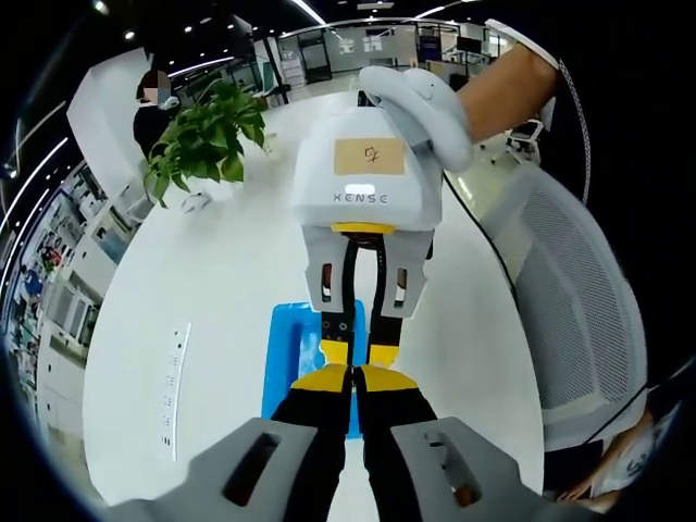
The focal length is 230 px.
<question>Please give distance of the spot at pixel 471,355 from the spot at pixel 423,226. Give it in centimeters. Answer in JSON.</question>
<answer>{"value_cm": 25}</answer>
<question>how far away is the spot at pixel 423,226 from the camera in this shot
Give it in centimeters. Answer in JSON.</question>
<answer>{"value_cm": 9}</answer>
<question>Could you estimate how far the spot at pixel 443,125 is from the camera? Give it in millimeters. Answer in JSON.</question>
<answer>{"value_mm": 72}</answer>
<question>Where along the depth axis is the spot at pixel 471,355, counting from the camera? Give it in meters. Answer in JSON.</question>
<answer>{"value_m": 0.26}</answer>
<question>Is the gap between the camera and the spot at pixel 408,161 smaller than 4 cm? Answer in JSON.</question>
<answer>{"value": false}</answer>
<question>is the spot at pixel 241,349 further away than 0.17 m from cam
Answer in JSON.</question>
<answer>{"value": true}</answer>
